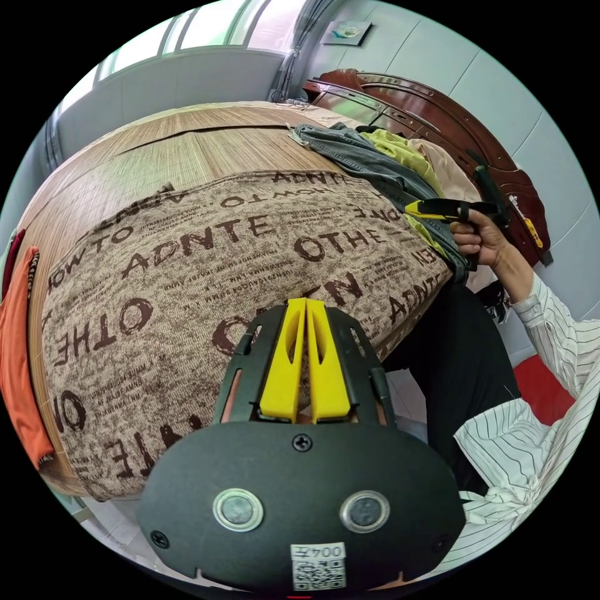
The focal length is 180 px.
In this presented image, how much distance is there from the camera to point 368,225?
11.81 inches

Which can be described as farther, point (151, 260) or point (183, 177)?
point (183, 177)

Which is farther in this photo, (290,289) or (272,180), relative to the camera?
(272,180)

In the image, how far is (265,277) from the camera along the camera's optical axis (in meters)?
0.193

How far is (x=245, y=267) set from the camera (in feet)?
0.634

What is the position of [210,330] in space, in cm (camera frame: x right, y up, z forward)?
(-8.4, -2.3, 15.0)

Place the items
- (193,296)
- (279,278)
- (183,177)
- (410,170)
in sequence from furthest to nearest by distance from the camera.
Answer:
(410,170) → (183,177) → (279,278) → (193,296)

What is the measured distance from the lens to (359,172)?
0.438 m

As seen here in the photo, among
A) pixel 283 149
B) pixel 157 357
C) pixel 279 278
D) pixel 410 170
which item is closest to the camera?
pixel 157 357

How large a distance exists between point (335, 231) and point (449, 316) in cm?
36.5

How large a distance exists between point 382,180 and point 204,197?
0.475 meters

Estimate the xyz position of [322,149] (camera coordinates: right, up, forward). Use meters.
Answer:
(0.076, 0.552, 0.478)

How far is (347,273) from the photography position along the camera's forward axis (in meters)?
0.226

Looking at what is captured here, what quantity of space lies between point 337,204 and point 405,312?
0.239 m

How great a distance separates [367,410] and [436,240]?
56.0 centimetres

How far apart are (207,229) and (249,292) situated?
0.396ft

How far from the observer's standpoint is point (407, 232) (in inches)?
13.04

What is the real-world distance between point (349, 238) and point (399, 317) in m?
0.143

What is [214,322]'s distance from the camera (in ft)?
0.509

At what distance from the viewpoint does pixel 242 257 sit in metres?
0.199

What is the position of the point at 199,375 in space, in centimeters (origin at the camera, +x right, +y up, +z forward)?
(-8.6, -6.0, 12.9)

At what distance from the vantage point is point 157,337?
5.27 inches

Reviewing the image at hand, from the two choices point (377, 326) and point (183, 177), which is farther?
point (183, 177)
